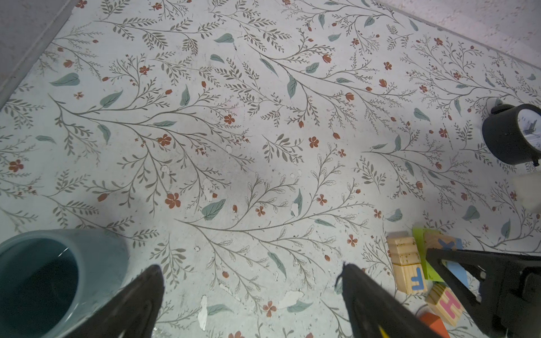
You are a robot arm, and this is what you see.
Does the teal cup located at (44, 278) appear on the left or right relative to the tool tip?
Left
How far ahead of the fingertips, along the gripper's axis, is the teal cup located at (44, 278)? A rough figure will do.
6 centimeters
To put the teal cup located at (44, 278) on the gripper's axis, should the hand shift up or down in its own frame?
Down
